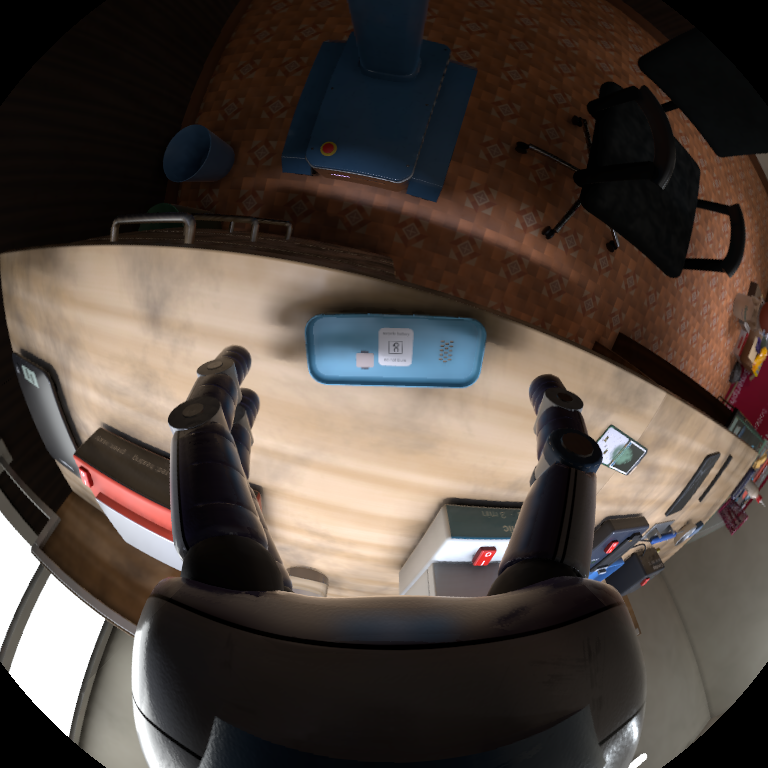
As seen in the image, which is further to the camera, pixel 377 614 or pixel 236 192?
pixel 236 192

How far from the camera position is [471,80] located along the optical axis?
505mm

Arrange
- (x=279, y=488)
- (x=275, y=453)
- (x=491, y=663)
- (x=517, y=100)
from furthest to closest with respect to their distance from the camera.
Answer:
1. (x=517, y=100)
2. (x=279, y=488)
3. (x=275, y=453)
4. (x=491, y=663)

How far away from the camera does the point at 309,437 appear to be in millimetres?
212

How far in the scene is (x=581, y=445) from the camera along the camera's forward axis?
0.241ft

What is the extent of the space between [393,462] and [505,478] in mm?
106

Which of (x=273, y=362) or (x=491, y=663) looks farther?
(x=273, y=362)

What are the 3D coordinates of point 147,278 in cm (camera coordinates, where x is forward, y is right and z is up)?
(15.0, -17.5, 7.8)

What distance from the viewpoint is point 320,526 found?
273mm

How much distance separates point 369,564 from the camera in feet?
1.033

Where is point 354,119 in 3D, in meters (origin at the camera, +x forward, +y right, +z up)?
(0.560, -0.083, 0.749)

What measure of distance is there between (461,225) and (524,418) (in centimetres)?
98.5

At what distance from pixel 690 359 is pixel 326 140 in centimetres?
239.0

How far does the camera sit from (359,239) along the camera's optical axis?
3.206ft

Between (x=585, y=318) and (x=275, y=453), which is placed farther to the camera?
(x=585, y=318)

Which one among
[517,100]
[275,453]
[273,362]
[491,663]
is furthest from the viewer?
[517,100]

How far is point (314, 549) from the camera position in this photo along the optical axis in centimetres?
30.0

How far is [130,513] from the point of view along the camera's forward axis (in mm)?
192

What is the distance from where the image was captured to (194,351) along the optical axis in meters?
0.179

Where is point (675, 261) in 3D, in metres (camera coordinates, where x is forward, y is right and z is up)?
(0.501, 0.923, 0.388)

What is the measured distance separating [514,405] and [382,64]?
887 millimetres

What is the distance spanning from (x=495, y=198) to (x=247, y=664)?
1.216 meters

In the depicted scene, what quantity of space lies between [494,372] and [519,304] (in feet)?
3.521
